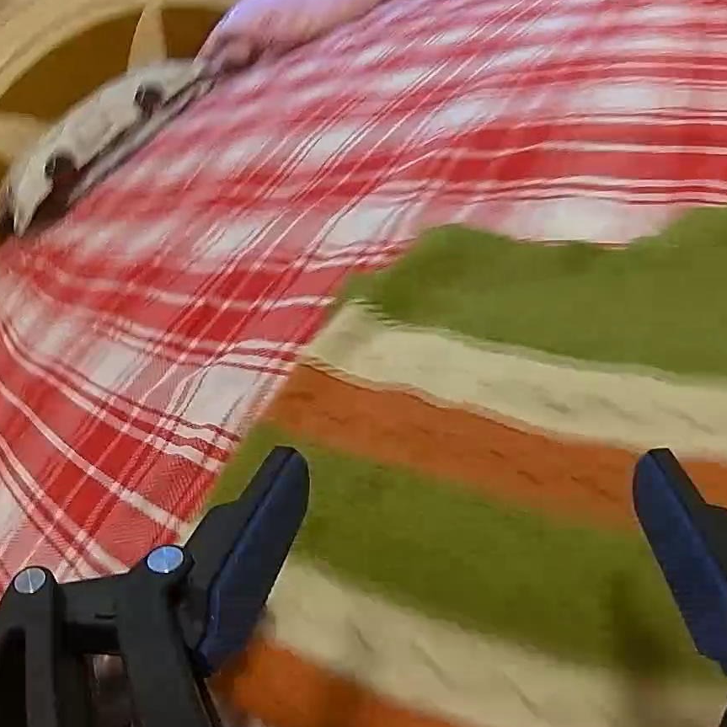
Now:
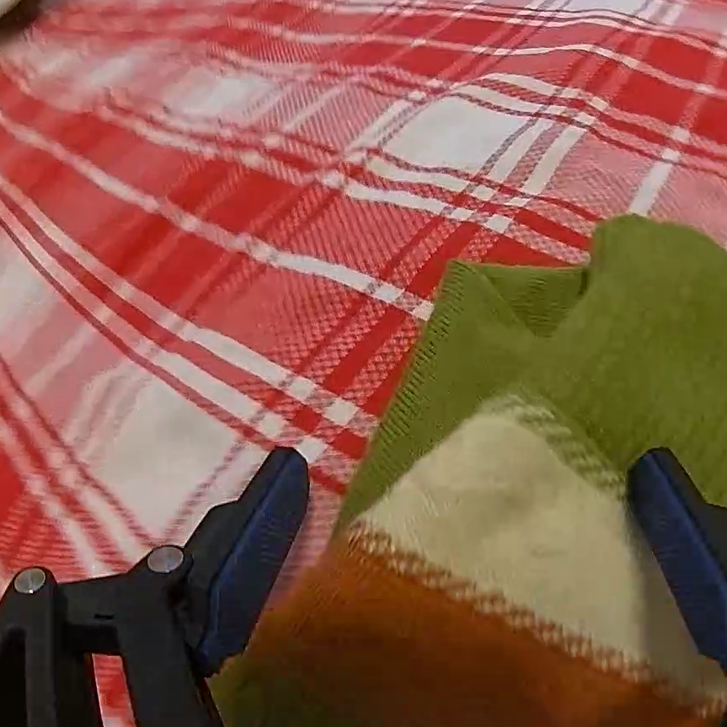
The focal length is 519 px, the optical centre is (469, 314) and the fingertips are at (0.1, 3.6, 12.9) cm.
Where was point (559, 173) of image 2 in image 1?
[413, 227]
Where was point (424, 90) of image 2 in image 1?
[349, 204]
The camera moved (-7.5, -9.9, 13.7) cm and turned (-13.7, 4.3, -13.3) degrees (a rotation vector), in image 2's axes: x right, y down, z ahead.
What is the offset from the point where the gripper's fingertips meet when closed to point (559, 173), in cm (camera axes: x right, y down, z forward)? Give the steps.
Same point in image 1: (413, 227)
Lens distortion: small
Without the rotation = (413, 227) rotated by (13.7, -4.3, 13.3) degrees = (406, 74)
Disparity in x = 406 - 559 = -153 px
Pixels from centre = 406 - 469 = -63 px
Depth = (focal length × move right - pixels from centre × move ahead) / disparity = (519 × (-7.5) - (-63) × 13.7) / (-153) = (-3892.5 - (-863.1)) / (-153) = -3029.4 / (-153) = 19.8 cm
Right of the camera ≈ 3.6 cm
Down from the camera ≈ -5.6 cm
From the fingertips = (right, down, depth) - fingertips = (3.6, -5.6, 19.8) - (0.1, 3.6, 12.9) = (3.5, -9.2, 6.9) cm
Between the fingers? no
